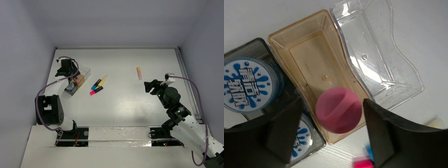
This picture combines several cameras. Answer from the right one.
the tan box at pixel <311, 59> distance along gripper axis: 0.10 meters
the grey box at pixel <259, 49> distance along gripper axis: 0.05 meters
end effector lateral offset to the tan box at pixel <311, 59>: Left by 0.04 meters
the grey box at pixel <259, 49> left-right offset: Left by 0.08 meters
